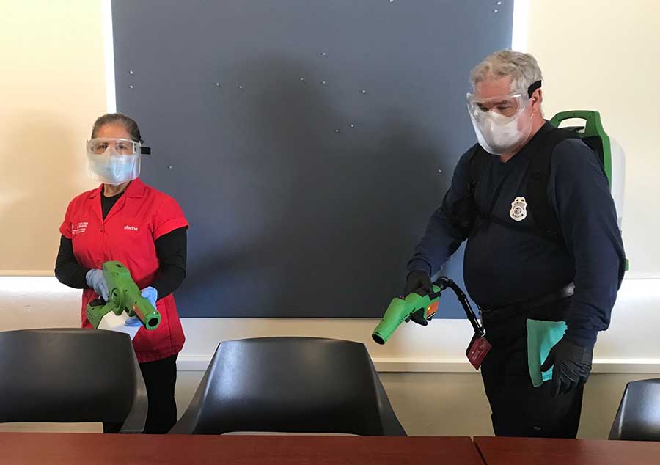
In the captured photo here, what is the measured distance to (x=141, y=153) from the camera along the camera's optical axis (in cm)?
187

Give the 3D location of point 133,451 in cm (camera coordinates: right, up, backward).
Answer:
(-40, -44, -106)

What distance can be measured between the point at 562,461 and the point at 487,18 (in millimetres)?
1582

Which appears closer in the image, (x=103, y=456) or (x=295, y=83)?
(x=103, y=456)

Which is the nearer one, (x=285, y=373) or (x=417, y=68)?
(x=285, y=373)

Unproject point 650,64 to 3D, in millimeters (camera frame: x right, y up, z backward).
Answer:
(1224, 642, -1985)

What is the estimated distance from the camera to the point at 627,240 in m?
2.05

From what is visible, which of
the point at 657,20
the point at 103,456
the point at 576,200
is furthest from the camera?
the point at 657,20

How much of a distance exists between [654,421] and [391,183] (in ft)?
3.81

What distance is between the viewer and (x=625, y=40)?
1.98 meters

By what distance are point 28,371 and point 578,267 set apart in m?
1.52

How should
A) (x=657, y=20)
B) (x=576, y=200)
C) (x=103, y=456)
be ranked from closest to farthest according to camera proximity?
(x=103, y=456)
(x=576, y=200)
(x=657, y=20)

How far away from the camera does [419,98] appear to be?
6.62ft

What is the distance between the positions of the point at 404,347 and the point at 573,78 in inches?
49.0

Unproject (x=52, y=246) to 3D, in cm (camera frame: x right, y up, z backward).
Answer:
(-114, -6, -213)

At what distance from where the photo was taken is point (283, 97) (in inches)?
80.2

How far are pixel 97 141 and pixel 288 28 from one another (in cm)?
83

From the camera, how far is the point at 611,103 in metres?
2.00

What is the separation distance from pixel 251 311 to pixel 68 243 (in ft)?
2.39

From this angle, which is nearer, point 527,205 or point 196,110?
point 527,205

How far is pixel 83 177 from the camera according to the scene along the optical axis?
2104 millimetres

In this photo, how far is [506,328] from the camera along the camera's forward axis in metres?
1.48

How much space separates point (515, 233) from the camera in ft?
4.64
